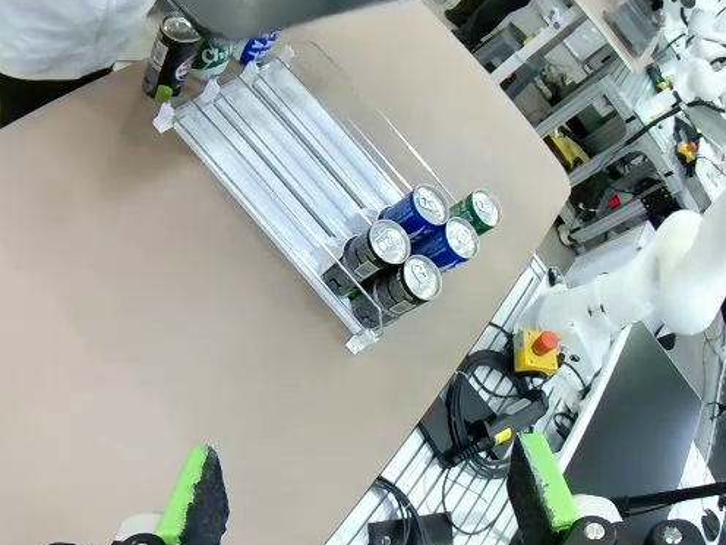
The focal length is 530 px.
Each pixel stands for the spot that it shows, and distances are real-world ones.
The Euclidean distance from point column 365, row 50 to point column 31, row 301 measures 67.4 cm.
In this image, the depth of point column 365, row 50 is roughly 87.0 cm.
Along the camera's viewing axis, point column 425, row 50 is 97.2 cm out.
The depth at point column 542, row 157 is 105.5 cm.
